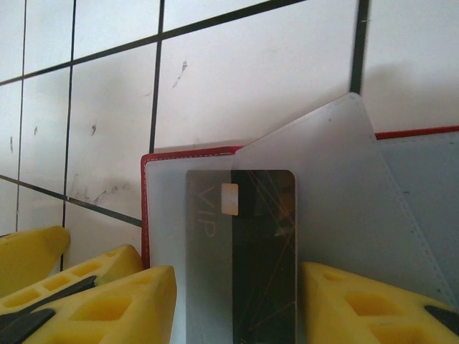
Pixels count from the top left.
The gripper's remaining advance to be level with the dark credit card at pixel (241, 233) is 0.5 inches.
In gripper coordinates, the vertical delta from the gripper's pointing axis to the dark credit card is 0.4 inches up.
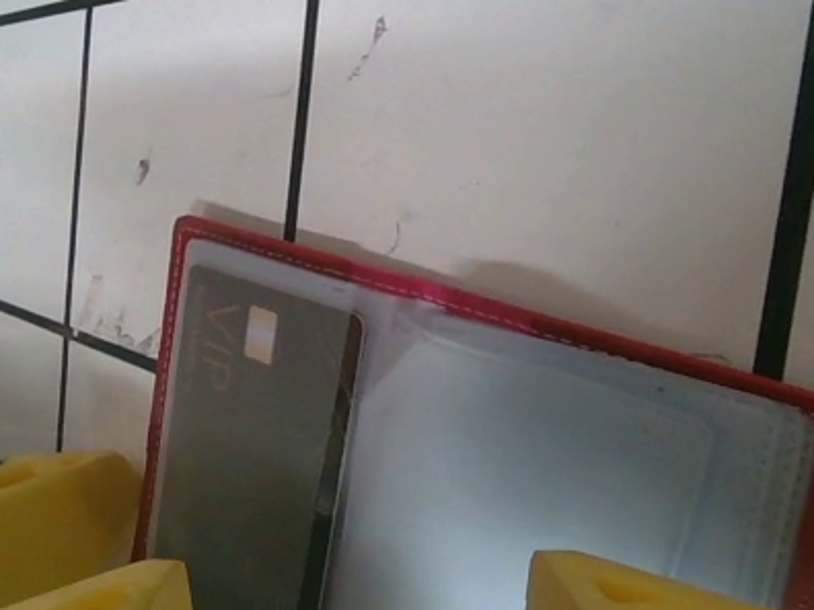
The gripper's remaining advance to be level with the dark credit card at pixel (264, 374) is 3.1 inches.
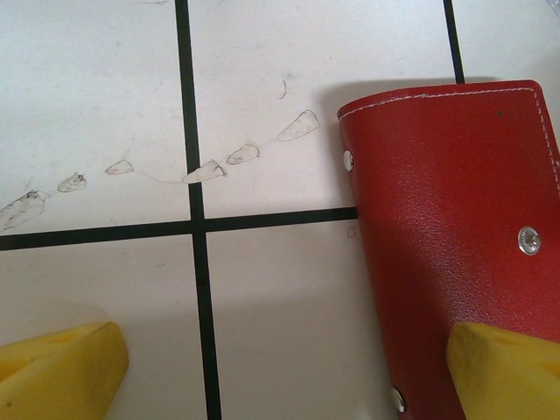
The gripper's remaining advance to be level with the red stitched card holder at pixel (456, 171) is 1.1 inches.
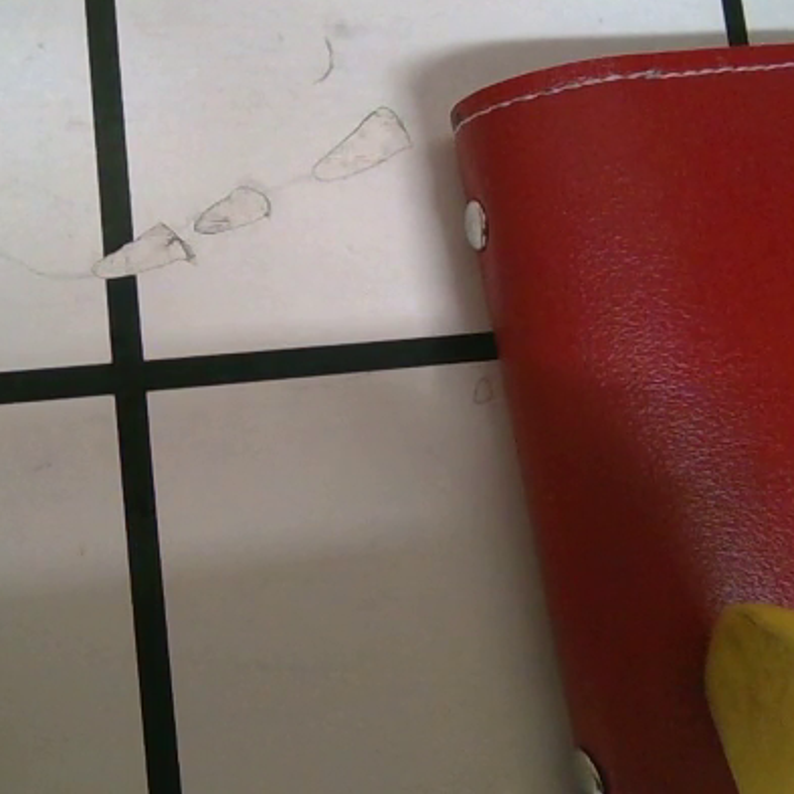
The gripper's remaining advance to be level with the red stitched card holder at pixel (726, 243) is 1.1 inches.
